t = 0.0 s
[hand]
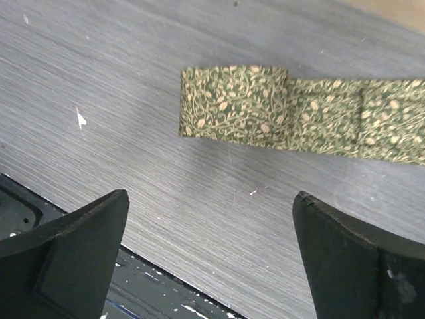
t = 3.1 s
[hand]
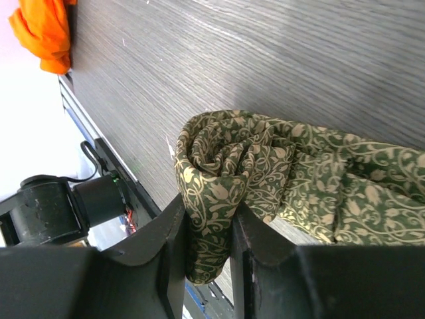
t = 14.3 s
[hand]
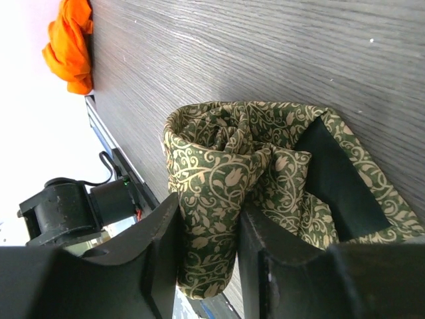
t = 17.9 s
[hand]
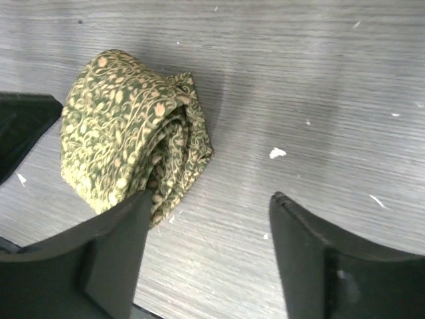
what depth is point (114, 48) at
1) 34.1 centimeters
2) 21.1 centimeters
2)
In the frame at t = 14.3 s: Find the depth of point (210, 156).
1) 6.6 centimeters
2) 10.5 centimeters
2)
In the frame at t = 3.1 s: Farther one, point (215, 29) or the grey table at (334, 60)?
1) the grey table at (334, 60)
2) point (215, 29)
2)
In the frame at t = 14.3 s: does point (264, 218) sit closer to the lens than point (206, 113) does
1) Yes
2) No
1)
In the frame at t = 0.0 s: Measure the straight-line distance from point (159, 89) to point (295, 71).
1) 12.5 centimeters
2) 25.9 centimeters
1)
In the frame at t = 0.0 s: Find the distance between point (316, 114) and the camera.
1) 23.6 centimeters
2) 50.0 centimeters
1)
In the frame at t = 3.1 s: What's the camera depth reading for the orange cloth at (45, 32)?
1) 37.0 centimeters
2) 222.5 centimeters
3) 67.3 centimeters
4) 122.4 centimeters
1)
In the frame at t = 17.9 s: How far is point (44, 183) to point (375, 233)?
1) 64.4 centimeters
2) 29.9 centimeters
2)
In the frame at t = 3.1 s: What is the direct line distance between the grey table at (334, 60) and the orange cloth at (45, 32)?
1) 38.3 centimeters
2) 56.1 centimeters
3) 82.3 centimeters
1)
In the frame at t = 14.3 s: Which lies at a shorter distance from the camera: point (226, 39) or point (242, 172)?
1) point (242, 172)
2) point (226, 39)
1)
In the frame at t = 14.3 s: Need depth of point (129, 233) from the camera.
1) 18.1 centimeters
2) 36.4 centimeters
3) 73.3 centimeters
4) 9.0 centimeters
4)
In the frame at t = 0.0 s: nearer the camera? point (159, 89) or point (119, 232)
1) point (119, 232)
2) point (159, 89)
1)
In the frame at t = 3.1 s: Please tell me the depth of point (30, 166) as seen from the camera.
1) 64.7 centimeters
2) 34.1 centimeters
1)
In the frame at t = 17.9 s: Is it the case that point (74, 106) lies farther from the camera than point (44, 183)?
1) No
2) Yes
1)
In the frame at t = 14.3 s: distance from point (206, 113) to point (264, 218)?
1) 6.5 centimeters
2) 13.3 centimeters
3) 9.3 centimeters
1)
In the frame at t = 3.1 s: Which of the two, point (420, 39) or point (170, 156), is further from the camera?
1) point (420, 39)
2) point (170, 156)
2)
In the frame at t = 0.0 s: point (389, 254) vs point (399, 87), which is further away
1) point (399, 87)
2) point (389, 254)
1)
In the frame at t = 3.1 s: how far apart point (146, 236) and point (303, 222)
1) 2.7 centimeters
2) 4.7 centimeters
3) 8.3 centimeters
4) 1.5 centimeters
3)
